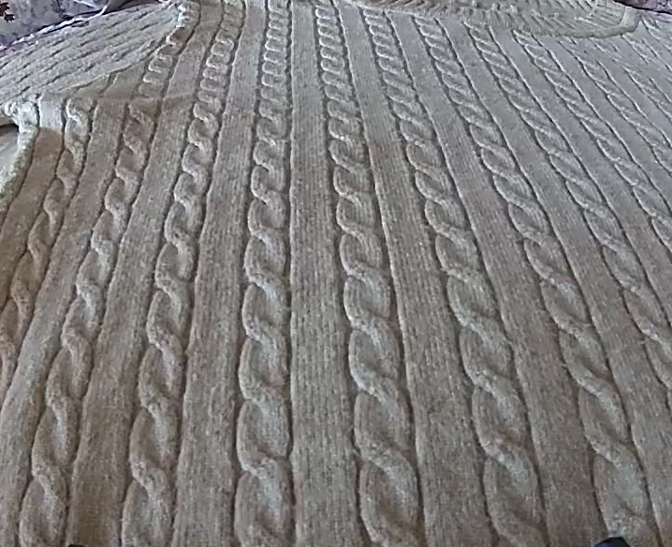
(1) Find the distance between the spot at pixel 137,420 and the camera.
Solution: 123 millimetres
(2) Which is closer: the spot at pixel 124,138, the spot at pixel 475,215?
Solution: the spot at pixel 475,215
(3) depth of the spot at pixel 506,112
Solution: 228 millimetres
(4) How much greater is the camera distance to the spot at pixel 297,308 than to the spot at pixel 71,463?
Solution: 31 millimetres
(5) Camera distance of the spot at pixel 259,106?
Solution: 228 millimetres
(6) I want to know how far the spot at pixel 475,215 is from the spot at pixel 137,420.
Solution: 114 millimetres
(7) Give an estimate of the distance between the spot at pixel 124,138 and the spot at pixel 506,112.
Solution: 153 millimetres
